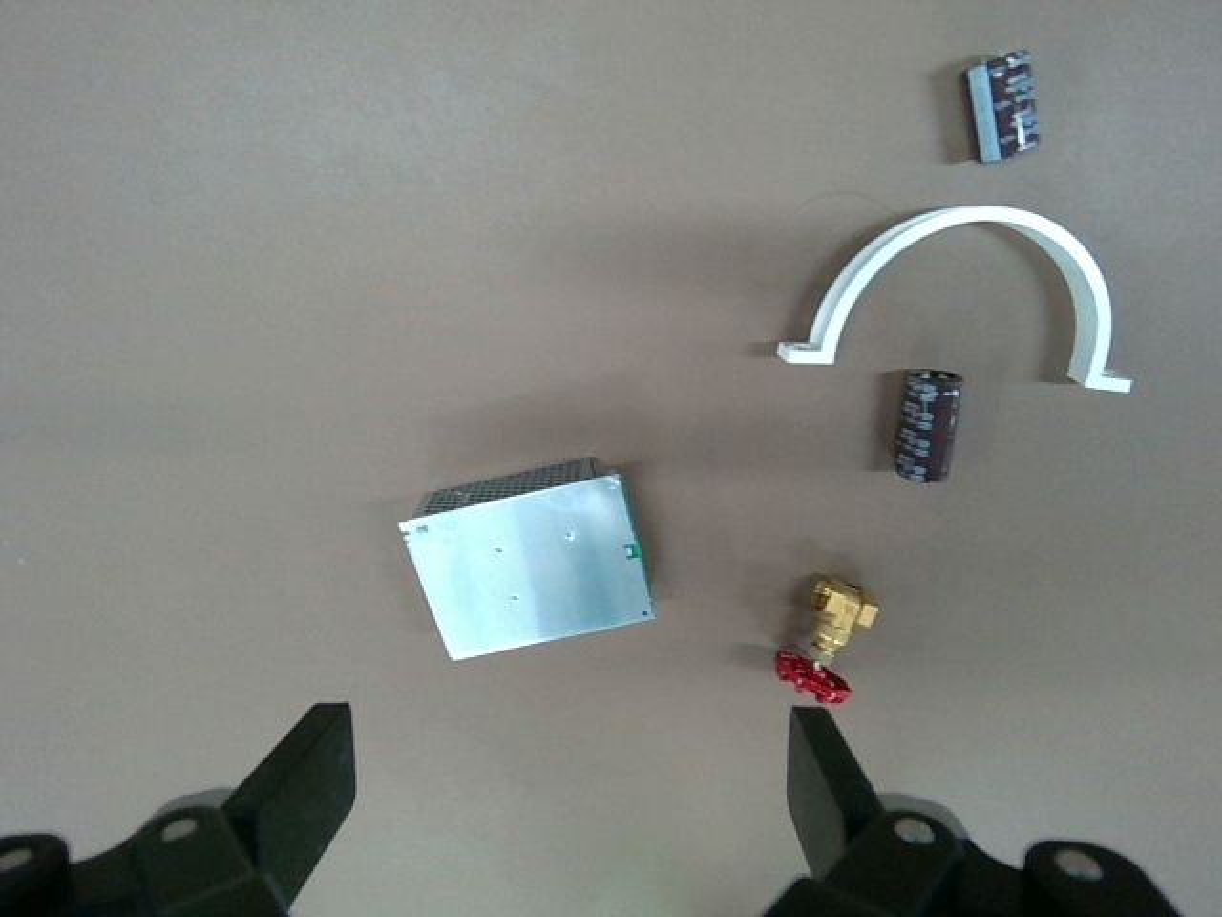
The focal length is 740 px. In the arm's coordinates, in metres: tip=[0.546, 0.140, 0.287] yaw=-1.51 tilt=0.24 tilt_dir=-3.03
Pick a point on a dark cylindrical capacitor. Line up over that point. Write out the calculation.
Dark cylindrical capacitor: pixel (930, 390)
Spot straight below the gripper: (591, 413)
Gap right in the picture ≈ 0.192 m
Gap up in the picture ≈ 0.015 m
Picture right, in the arm's axes = (cos(yaw), sin(yaw)) = (cos(-1.51), sin(-1.51)) = (0.061, -0.998)
Picture up, in the arm's axes = (-sin(yaw), cos(yaw)) = (0.998, 0.061)
Move = gap right × picture right + gap up × picture up = 0.192 × (0.061, -0.998) + 0.015 × (0.998, 0.061) = (0.027, -0.191) m
Goal = tip + move = (0.546, 0.140) + (0.027, -0.191) = (0.573, -0.051) m
Length of the move = √(0.027² + (-0.191)²) = 0.193 m
Lined up already (within 0.02 m)? 0.193 ≥ 0.02, so no
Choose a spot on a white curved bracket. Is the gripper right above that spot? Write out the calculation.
White curved bracket: pixel (1089, 287)
Spot straight below the gripper: (591, 413)
Gap right in the picture ≈ 0.272 m
Gap up in the picture ≈ 0.071 m
Picture right, in the arm's axes = (cos(yaw), sin(yaw)) = (cos(-1.51), sin(-1.51)) = (0.061, -0.998)
Picture up, in the arm's axes = (-sin(yaw), cos(yaw)) = (0.998, 0.061)
Move = gap right × picture right + gap up × picture up = 0.272 × (0.061, -0.998) + 0.071 × (0.998, 0.061) = (0.087, -0.267) m
Goal = tip + move = (0.546, 0.140) + (0.087, -0.267) = (0.633, -0.127) m
Length of the move = √(0.087² + (-0.267)²) = 0.281 m
Lined up (within 0.02 m)? 0.281 ≥ 0.02, so no
